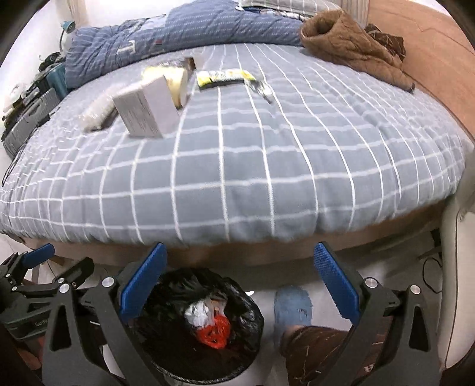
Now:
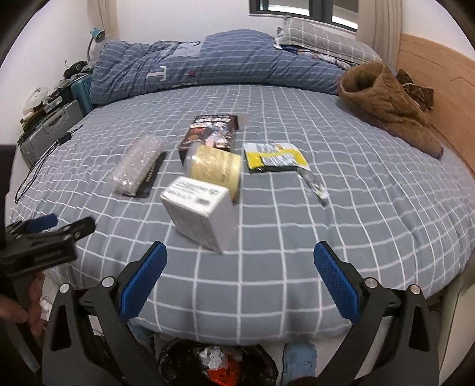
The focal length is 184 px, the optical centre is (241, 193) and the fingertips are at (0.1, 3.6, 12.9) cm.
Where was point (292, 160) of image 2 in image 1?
[240, 77]
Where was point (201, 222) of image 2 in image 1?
[138, 99]
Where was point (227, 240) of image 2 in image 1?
[166, 125]
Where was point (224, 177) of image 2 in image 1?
[168, 81]
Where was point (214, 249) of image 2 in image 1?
[155, 133]
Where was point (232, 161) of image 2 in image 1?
[176, 71]
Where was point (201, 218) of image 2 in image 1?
[139, 95]
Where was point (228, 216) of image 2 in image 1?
[165, 94]
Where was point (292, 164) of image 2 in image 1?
[239, 79]
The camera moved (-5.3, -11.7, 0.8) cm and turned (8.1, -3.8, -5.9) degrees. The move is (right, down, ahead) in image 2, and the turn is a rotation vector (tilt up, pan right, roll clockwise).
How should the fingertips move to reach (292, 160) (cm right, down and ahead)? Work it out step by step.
In image 1: (240, 77)
Lens distortion: too large to triangulate
Depth by eye ≈ 31.9 cm
Right of the camera ≈ 9.2 cm
Down from the camera ≈ -6.0 cm
From the fingertips = (right, down, depth) - fingertips = (9.2, -6.0, 31.9) - (0.1, 3.6, 12.9) = (9.1, -9.6, 19.0) cm
Between the fingers? no
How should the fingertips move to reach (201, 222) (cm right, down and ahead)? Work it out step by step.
In image 1: (138, 99)
Lens distortion: too large to triangulate
Depth by eye ≈ 17.4 cm
Right of the camera = (x - centre x) · depth / focal length = (201 - 241) · 17.4 / 184 = -3.8 cm
Down from the camera = (y - centre y) · depth / focal length = (222 - 193) · 17.4 / 184 = 2.7 cm
From the fingertips = (right, down, depth) - fingertips = (-3.8, 2.7, 17.4) - (0.1, 3.6, 12.9) = (-3.9, -0.9, 4.5) cm
Between the fingers? no
